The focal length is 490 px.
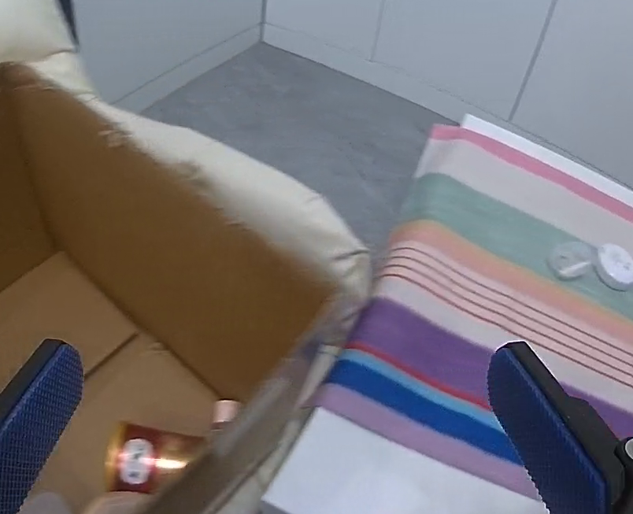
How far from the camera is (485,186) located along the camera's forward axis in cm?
52.3

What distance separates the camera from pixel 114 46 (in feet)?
3.400

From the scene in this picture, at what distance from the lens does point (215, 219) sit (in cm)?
22.3

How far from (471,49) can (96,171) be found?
1.228 m

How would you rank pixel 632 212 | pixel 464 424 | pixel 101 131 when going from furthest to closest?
pixel 632 212
pixel 464 424
pixel 101 131

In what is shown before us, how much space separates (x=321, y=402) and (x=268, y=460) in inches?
2.27

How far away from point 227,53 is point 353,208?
74.5 cm

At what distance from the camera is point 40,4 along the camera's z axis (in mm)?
382

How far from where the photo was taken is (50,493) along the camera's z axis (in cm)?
27.0

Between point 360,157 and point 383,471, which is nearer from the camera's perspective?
point 383,471

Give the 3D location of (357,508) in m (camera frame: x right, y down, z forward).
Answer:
(0.030, 0.173, 0.298)

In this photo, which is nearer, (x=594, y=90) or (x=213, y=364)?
(x=213, y=364)

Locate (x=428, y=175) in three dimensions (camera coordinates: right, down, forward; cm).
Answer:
(12.7, -9.0, 53.1)

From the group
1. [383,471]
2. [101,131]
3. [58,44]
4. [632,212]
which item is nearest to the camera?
[101,131]

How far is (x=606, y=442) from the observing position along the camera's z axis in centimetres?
7.1

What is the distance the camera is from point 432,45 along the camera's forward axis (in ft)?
4.185

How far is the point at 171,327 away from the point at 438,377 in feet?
0.688

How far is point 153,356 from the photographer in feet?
1.255

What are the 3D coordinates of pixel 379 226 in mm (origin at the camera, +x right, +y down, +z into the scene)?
(143, -69, 1102)

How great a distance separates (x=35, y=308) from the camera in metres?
0.386

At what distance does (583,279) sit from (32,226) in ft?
1.788

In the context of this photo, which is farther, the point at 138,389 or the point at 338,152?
the point at 338,152

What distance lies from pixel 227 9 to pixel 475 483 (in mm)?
1426
